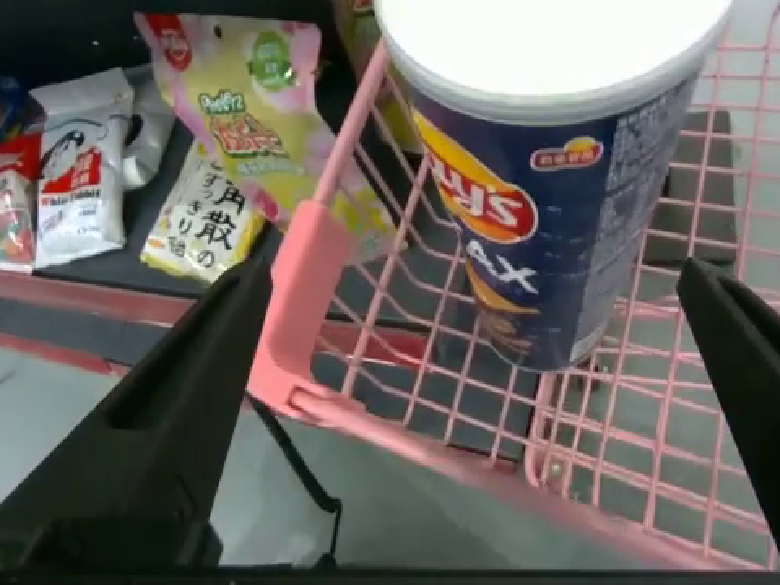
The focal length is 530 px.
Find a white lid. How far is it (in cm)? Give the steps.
Location: (537, 62)
Opposite edges: (395, 61), (702, 61)
Span in pixels = 702 - 395 = 307 px
Physical span ≈ 5.5 cm
Depth = focal length * physical span / span in pixels = 530 * 5.5 / 307 = 9.5 cm
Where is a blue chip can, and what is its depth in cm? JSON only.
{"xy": [548, 187], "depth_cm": 11.4}
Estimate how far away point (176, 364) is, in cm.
8.8
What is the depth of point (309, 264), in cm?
20.1
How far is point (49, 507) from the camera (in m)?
0.064
